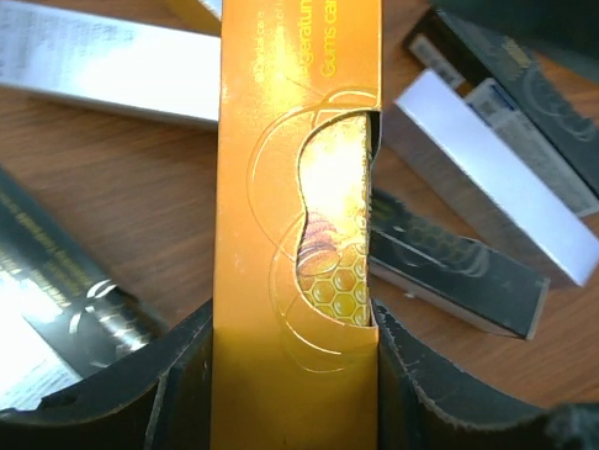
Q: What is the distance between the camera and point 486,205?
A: 30.6 cm
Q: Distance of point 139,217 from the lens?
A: 29.1 cm
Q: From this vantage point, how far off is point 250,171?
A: 11.4 cm
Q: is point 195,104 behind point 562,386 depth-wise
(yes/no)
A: no
